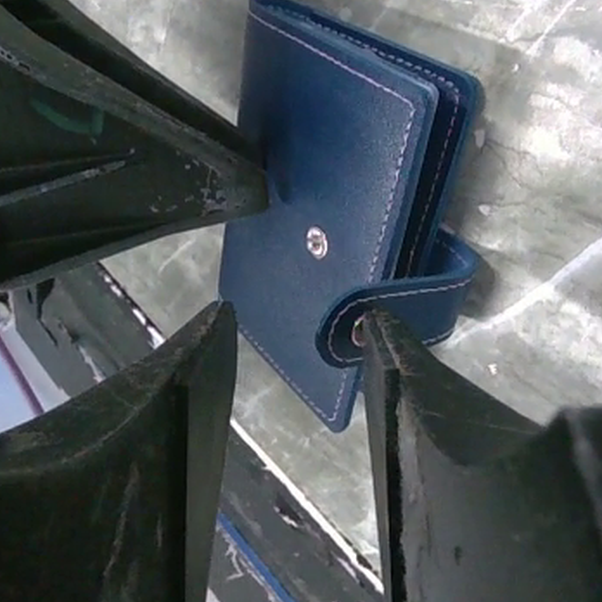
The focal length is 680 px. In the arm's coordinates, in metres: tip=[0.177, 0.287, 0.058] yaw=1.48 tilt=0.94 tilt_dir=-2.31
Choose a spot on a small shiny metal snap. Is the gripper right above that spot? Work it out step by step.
Small shiny metal snap: at (315, 237)
Where the gripper would land: (388, 276)
Error right in the picture ≈ -0.029 m
Error up in the picture ≈ 0.001 m
Picture right, in the arm's axes = (cos(yaw), sin(yaw)) = (cos(1.48), sin(1.48)) = (0.091, 0.996)
Picture up, in the arm's axes = (-sin(yaw), cos(yaw)) = (-0.996, 0.091)
Move = error right × picture right + error up × picture up = -0.029 × (0.091, 0.996) + 0.001 × (-0.996, 0.091) = (-0.004, -0.029) m
New position = tip + move = (0.177, 0.287) + (-0.004, -0.029) = (0.173, 0.258) m
Distance to move = √((-0.004)² + (-0.029)²) = 0.029 m
Lined up (within 0.02 m)? 0.029 ≥ 0.02, so no
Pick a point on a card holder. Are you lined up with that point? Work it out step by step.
Card holder: at (357, 120)
Where the gripper would land: (388, 276)
Error right in the picture ≈ -0.013 m
Error up in the picture ≈ 0.036 m
Picture right, in the arm's axes = (cos(yaw), sin(yaw)) = (cos(1.48), sin(1.48)) = (0.091, 0.996)
Picture up, in the arm's axes = (-sin(yaw), cos(yaw)) = (-0.996, 0.091)
Move = error right × picture right + error up × picture up = -0.013 × (0.091, 0.996) + 0.036 × (-0.996, 0.091) = (-0.037, -0.010) m
New position = tip + move = (0.177, 0.287) + (-0.037, -0.010) = (0.140, 0.277) m
Distance to move = √((-0.037)² + (-0.010)²) = 0.038 m
Lined up (within 0.02 m)? 0.038 ≥ 0.02, so no
